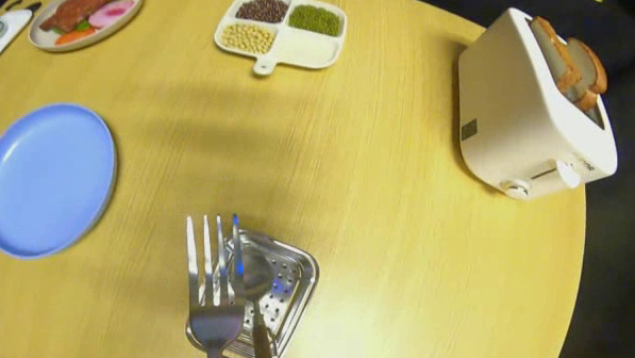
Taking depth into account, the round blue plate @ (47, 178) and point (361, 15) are 50cm apart.
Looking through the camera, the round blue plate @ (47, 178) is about 32cm away.
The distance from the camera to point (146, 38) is 42cm.
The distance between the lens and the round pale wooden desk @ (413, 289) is 34cm.
